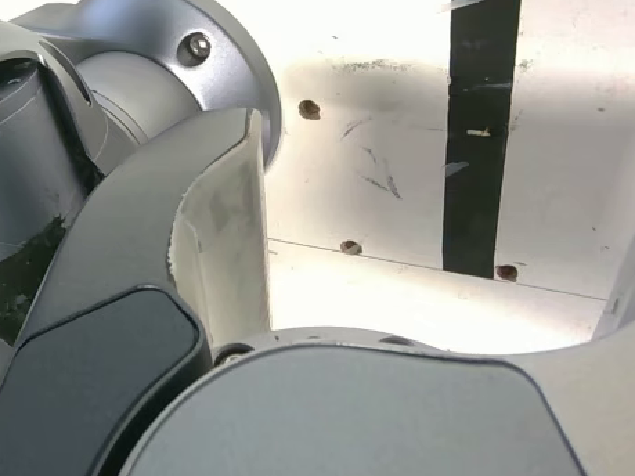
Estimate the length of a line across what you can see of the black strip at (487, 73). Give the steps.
True size ≈ 2.0 cm
Opposite edges: (450, 70), (512, 76)
Size in the image = √((512 − 450)² + (76 − 70)²) = 62 px
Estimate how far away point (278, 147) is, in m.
0.232
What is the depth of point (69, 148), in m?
0.146
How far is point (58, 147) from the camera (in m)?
0.141
